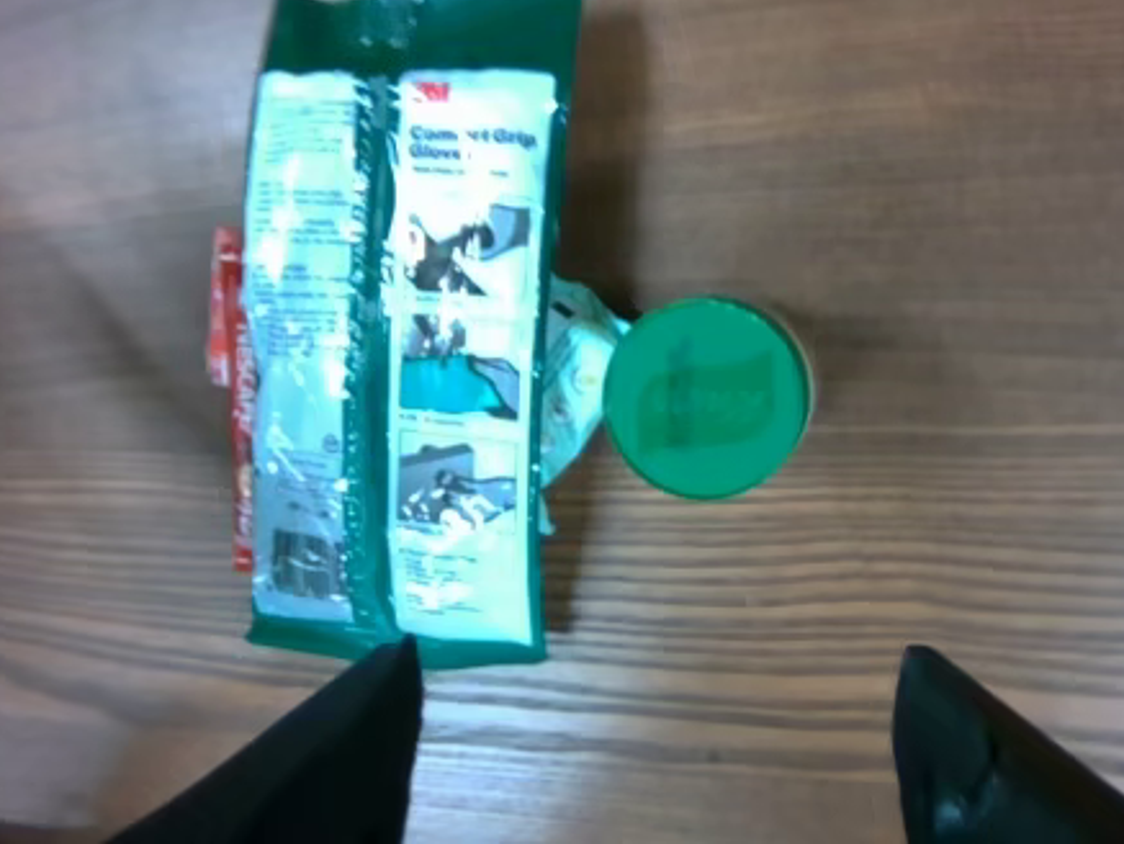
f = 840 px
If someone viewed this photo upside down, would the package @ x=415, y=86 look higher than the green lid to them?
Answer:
no
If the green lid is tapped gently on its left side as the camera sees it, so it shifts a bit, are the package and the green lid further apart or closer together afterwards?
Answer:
further apart
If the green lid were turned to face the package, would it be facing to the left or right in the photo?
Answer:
left
